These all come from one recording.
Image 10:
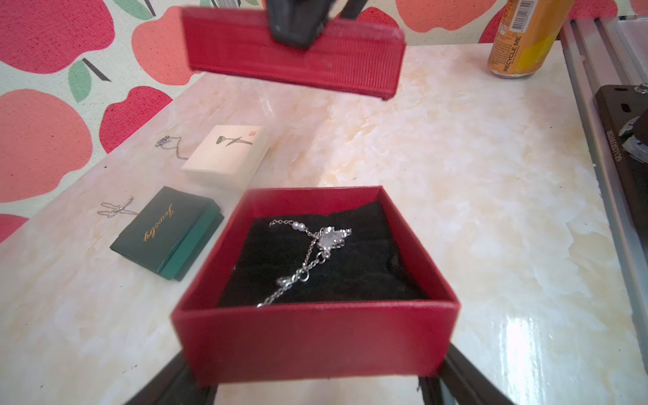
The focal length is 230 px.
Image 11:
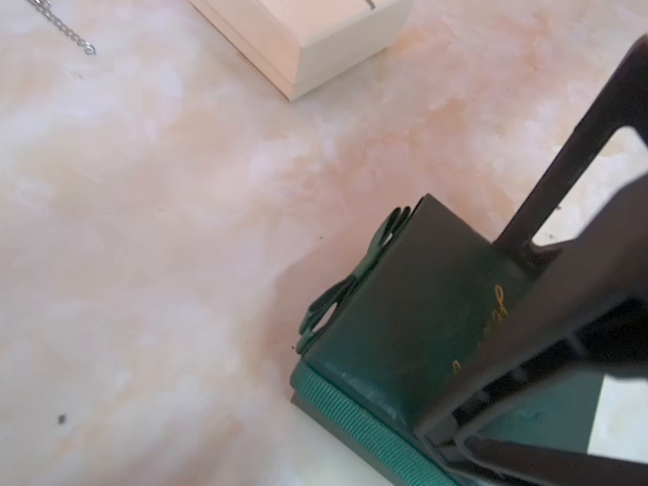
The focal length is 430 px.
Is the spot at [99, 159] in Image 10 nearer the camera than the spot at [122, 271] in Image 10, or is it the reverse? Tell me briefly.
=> The spot at [122, 271] in Image 10 is in front.
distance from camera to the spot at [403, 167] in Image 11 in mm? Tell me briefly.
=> Its depth is about 223 millimeters.
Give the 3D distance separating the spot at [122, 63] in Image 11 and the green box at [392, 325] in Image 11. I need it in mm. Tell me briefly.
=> About 181 millimeters apart.
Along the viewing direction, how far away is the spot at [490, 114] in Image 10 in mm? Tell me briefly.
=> Its depth is about 294 millimeters.
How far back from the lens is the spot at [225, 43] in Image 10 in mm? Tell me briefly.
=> 87 millimeters from the camera.
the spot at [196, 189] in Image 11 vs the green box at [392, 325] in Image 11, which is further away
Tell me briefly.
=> The spot at [196, 189] in Image 11 sits farther back.
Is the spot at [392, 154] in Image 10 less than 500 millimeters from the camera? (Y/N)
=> Y
